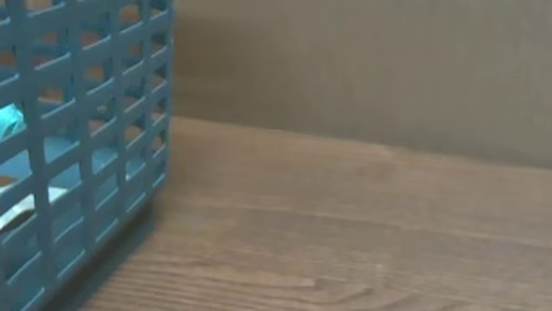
> I need to know: is the basket wall seen at (80, 169) over 50 cm from the camera?
no
> Which one is more distant from the lens: the spot at pixel (462, 13) or the spot at pixel (322, 302)?
spot at pixel (462, 13)
> How far back from the lens is the spot at pixel (139, 15) in cm? Digits only.
37.8
> How far away from the viewer does the spot at pixel (0, 139) sit in cm? Digits only.
27.2
